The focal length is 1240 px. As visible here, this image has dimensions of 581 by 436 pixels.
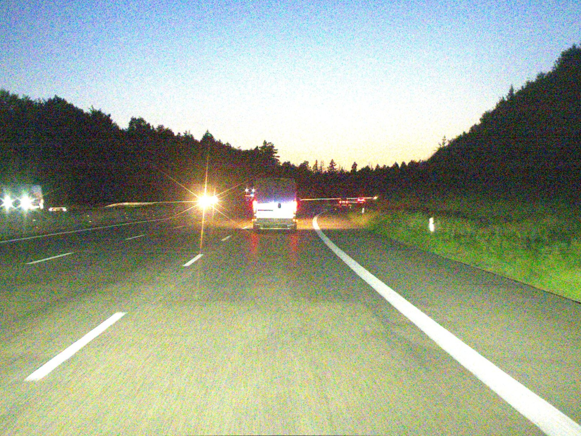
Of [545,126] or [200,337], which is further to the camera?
[545,126]

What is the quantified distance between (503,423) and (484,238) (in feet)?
90.2

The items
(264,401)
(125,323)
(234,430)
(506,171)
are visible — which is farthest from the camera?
(506,171)

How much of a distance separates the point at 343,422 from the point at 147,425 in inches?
54.2

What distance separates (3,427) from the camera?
851 cm

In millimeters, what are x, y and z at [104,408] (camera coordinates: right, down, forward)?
(-1383, 1403, 9242)

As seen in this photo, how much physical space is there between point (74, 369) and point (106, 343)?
199 cm

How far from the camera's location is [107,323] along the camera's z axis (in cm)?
1538

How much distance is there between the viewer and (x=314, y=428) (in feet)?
27.8

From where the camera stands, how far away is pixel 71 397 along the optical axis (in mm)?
9767

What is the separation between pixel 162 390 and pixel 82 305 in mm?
8098

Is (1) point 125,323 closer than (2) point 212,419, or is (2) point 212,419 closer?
(2) point 212,419

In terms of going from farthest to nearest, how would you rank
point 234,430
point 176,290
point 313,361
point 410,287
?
point 410,287, point 176,290, point 313,361, point 234,430

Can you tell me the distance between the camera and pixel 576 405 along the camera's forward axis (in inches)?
375

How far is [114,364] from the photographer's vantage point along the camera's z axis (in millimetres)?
11638

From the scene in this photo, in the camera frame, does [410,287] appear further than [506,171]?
No

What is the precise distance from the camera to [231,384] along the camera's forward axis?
10.4m

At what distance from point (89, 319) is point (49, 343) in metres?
2.75

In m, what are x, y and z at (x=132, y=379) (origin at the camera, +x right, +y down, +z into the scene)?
(-1.35, 1.38, 10.63)

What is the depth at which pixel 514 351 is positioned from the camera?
13.1 meters

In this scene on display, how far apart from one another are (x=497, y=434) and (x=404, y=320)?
25.5ft

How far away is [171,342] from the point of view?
13528mm

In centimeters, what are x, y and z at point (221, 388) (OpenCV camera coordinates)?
(-57, 140, 1025)
